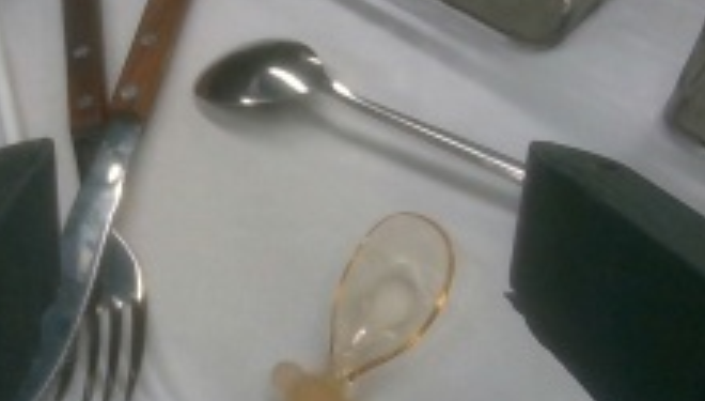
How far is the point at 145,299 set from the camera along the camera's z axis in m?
0.199

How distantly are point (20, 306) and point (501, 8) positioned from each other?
0.685ft

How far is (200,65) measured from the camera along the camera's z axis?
0.253 meters

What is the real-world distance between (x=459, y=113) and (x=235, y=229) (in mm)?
84

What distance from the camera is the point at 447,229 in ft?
0.702

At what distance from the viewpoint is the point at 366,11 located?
269 mm

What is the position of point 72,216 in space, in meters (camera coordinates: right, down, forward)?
(-0.086, 0.005, 0.206)

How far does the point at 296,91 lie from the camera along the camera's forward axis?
0.235 metres

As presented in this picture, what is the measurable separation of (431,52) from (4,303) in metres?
0.204

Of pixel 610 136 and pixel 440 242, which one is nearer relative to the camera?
pixel 440 242

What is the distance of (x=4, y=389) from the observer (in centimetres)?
7.4

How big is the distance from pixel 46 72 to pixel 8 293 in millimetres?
204

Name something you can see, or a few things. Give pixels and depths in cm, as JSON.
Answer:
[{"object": "knife", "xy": [91, 216], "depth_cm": 20.5}, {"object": "translucent amber spoon", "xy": [354, 354], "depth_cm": 19.0}]

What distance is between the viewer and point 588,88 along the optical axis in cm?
24.6

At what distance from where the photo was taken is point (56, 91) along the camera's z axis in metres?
0.246

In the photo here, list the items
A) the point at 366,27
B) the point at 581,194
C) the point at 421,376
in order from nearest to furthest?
the point at 581,194 → the point at 421,376 → the point at 366,27

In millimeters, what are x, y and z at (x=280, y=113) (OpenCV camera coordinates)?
(-25, -30, 239)

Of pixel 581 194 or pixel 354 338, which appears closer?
pixel 581 194
